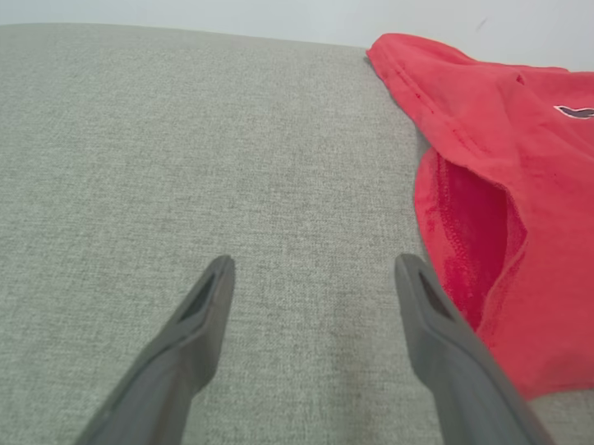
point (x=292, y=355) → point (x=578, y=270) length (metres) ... 0.135
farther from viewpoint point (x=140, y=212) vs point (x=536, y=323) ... point (x=140, y=212)
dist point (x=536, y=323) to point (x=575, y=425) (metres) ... 0.038
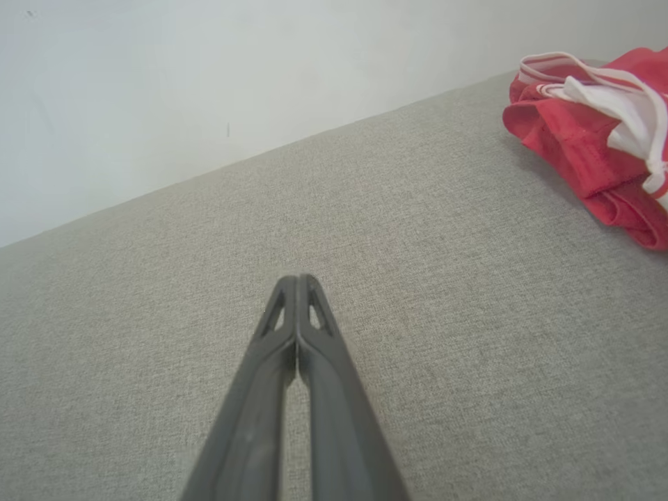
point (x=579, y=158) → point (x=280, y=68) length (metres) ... 0.468
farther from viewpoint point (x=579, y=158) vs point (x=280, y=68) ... point (x=280, y=68)
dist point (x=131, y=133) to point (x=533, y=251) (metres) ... 0.611
